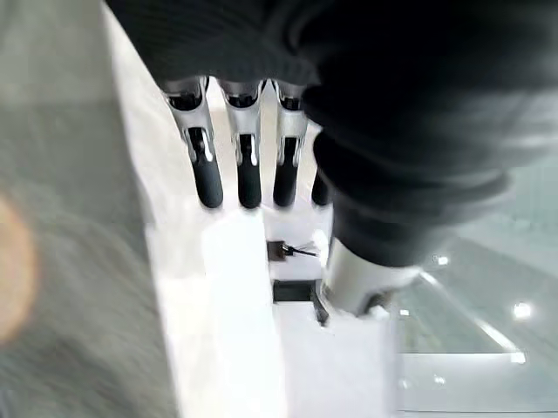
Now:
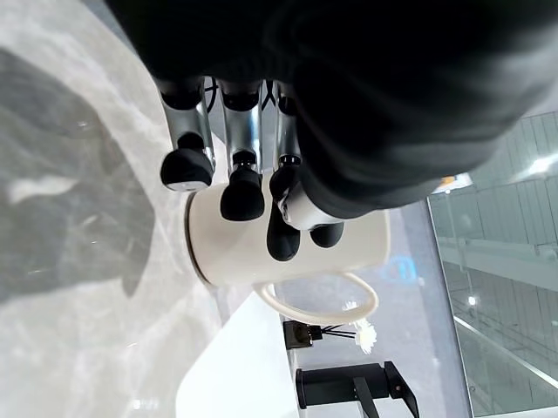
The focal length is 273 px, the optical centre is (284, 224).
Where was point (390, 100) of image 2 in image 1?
on the gripper
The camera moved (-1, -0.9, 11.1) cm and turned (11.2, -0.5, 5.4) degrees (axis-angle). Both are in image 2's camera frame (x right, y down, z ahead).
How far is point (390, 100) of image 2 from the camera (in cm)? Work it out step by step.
In image 1: it moves with the camera, so can't triangulate
Estimated depth ≈ 4.5 cm
